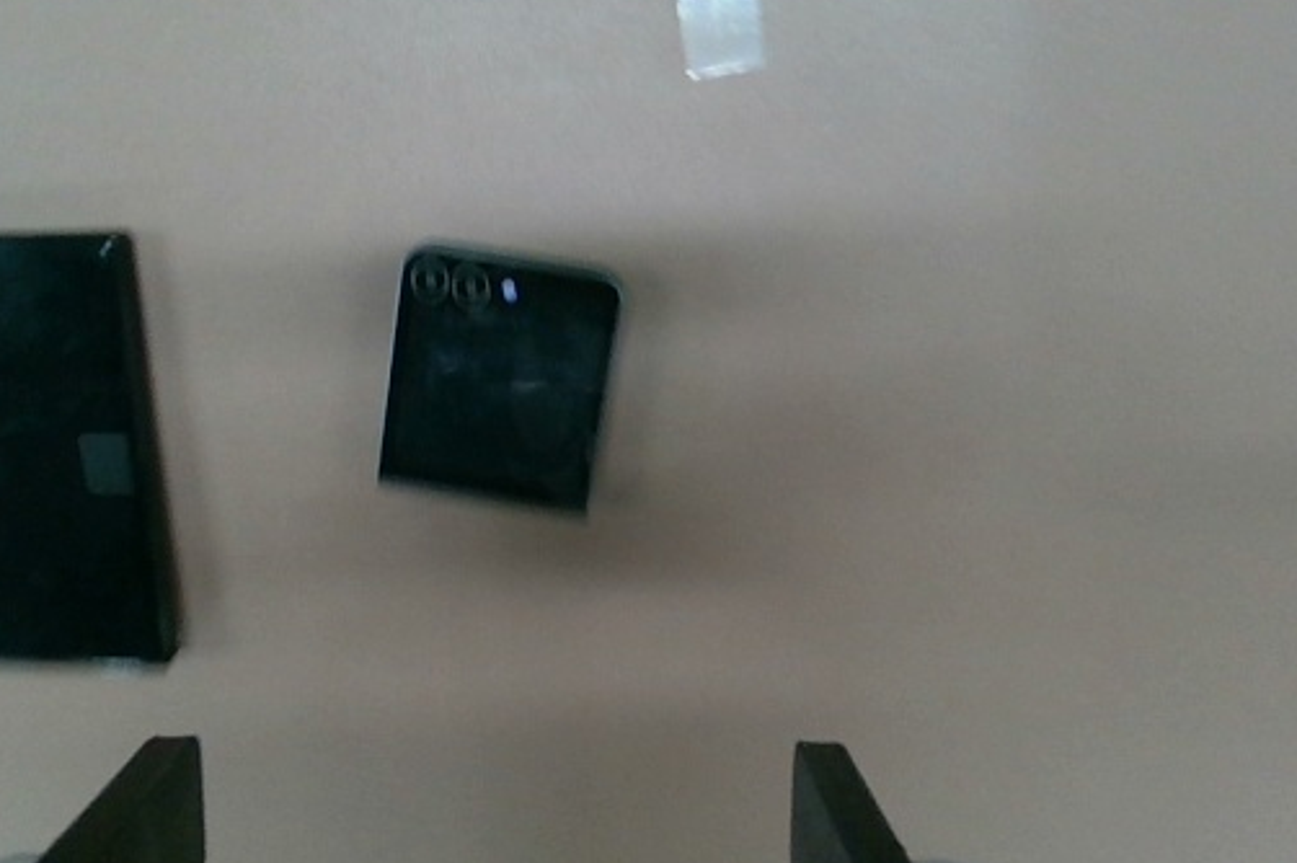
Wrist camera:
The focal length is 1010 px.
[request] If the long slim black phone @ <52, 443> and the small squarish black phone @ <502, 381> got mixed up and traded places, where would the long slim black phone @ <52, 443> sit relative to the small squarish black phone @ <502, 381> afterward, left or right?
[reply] Right.
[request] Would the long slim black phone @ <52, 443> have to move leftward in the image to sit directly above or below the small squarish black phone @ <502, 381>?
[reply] No.
